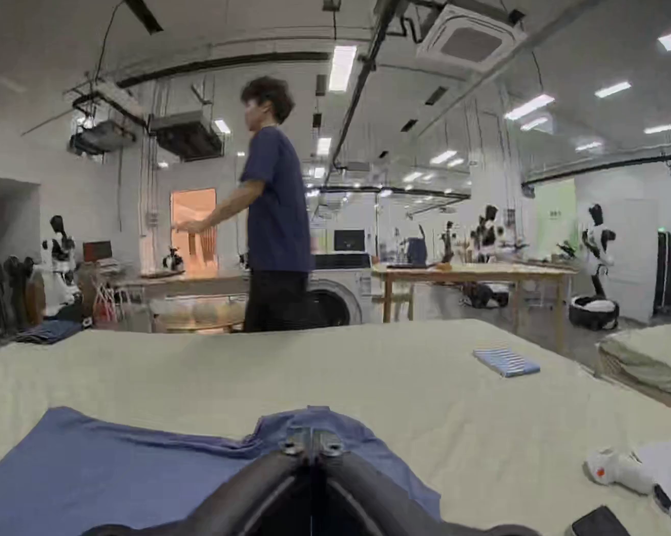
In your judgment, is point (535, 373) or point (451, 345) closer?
point (535, 373)

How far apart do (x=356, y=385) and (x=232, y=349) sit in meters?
0.430

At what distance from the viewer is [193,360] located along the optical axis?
0.723 meters

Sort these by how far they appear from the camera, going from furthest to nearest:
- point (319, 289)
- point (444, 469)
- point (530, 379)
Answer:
point (319, 289) > point (530, 379) > point (444, 469)

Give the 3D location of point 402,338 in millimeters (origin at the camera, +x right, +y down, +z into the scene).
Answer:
(239, 242, 983)

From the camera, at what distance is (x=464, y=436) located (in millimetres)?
416

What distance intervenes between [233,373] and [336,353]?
309mm

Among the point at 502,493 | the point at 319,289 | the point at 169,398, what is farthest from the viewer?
the point at 319,289

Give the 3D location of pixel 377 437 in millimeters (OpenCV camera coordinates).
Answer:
(74, 275, 420)

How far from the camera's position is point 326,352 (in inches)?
32.68

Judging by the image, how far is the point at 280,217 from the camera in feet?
3.785

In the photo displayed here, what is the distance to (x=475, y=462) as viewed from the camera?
0.345 meters

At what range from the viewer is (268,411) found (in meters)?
0.493

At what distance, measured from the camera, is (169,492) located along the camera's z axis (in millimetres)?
260

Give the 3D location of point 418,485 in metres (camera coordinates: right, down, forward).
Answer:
(0.120, 0.288, 0.309)

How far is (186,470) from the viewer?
0.310m

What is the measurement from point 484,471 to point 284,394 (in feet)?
1.360

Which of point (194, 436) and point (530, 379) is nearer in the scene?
point (194, 436)

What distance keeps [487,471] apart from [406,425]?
173 mm

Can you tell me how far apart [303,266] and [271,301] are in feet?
0.636

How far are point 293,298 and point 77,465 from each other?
0.951m

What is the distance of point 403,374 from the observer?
680 mm

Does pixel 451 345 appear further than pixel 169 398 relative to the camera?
Yes
